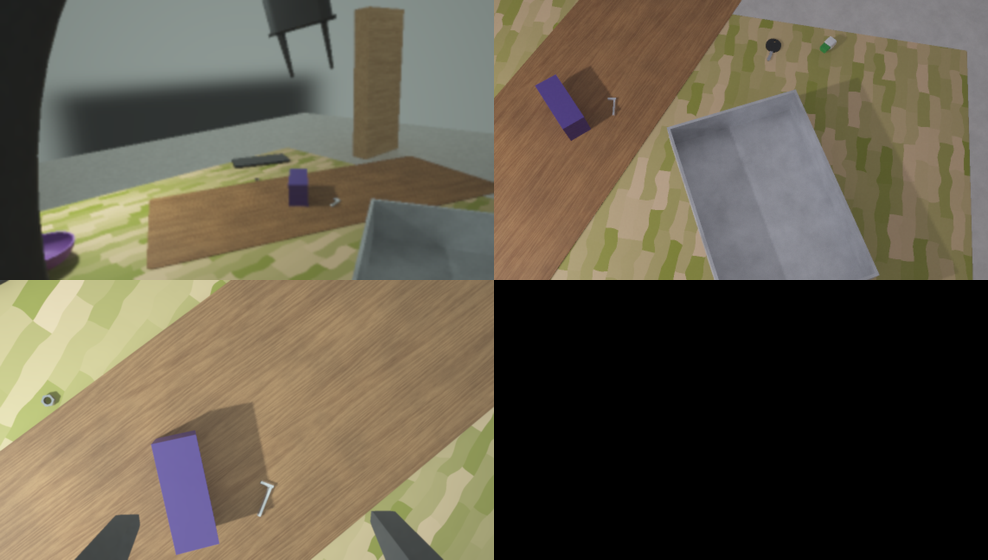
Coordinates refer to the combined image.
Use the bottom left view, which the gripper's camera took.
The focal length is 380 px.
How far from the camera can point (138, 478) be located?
1.152 ft

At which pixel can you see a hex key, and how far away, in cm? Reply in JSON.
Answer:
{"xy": [266, 496], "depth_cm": 36.6}

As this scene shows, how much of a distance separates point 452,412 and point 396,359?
82mm

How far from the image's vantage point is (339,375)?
37.3cm

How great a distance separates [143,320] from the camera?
346 millimetres

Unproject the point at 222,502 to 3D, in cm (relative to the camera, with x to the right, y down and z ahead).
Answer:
(-2.3, 7.8, 36.4)

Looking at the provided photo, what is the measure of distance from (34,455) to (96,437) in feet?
0.178

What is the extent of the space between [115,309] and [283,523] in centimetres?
25.3

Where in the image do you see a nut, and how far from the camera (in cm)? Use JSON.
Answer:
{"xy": [46, 403], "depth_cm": 33.5}

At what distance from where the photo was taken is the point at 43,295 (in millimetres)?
332

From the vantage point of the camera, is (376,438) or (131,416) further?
(376,438)

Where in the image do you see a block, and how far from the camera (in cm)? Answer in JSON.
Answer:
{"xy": [184, 491], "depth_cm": 31.4}

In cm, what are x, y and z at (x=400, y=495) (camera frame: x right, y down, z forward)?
(15.7, 7.6, 39.2)

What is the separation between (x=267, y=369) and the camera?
363 millimetres

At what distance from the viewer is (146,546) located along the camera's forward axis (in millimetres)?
356

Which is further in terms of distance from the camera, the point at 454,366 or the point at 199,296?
the point at 454,366

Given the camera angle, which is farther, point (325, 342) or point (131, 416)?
point (325, 342)

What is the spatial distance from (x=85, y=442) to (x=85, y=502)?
0.178ft

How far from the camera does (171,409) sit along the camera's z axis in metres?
0.352

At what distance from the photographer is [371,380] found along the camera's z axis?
1.242 ft
